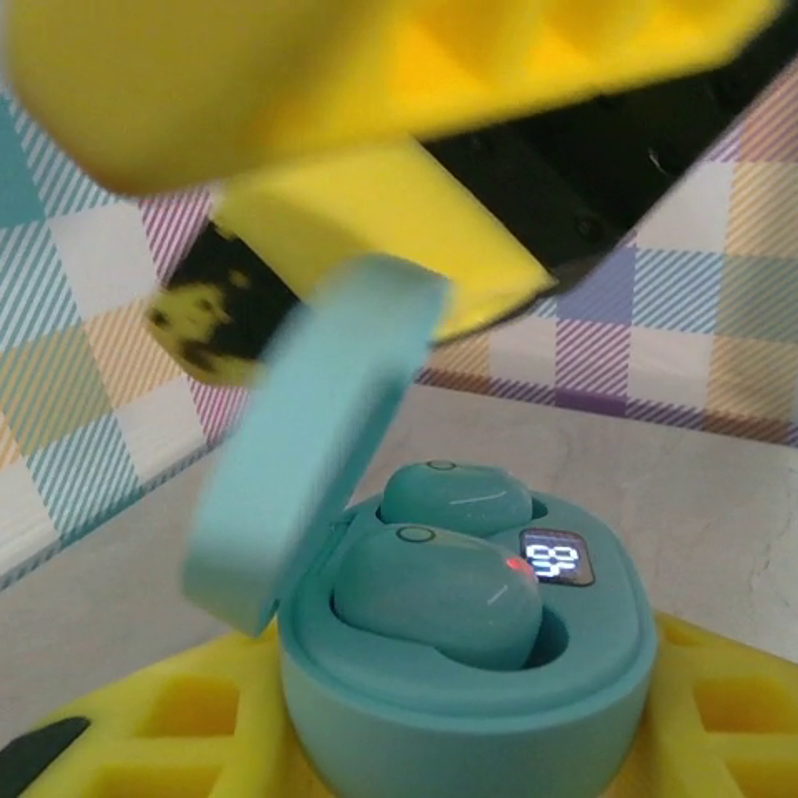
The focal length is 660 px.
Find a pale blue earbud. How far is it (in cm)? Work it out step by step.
Location: (458, 594)
Endpoints: (345, 559), (539, 623)
Apparent span = sqrt((539 - 345)^2 + (623 - 559)^2) = 204 px
Actual span ≈ 2.2 cm
Distance from the camera = focal length * actual span / apparent span = 660 * 2.2 / 204 = 7.1 cm
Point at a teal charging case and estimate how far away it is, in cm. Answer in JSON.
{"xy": [394, 719], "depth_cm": 5.6}
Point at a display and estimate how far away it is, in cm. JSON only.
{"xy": [557, 552], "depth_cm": 8.3}
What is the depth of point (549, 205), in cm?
12.0
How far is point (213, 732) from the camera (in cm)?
6.9
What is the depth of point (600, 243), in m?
0.12
